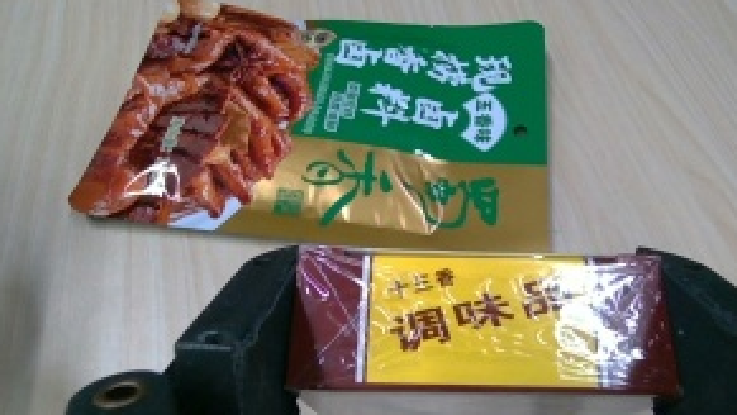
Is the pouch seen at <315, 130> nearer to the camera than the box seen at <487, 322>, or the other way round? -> The box
